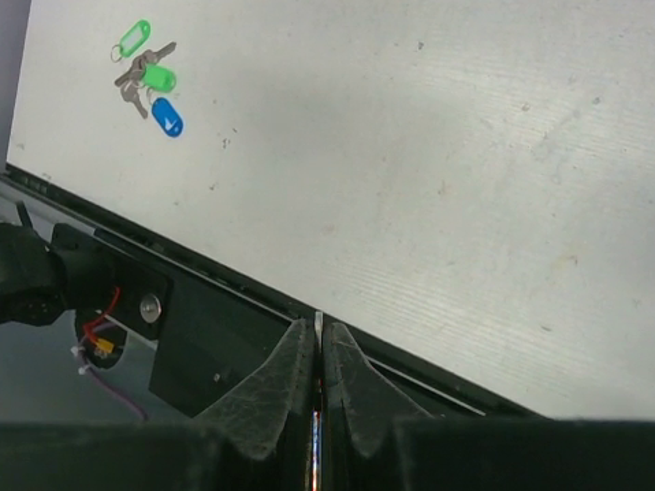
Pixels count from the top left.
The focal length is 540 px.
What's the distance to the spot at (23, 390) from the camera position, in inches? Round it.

I'd estimate 27 in.

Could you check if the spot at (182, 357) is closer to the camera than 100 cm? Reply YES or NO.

YES

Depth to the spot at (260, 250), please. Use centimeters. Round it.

48 cm or so.

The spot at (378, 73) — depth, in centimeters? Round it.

Maybe 42 cm.

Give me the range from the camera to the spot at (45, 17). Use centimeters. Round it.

65 cm or so.

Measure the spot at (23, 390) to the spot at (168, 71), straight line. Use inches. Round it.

Estimated: 18 in.

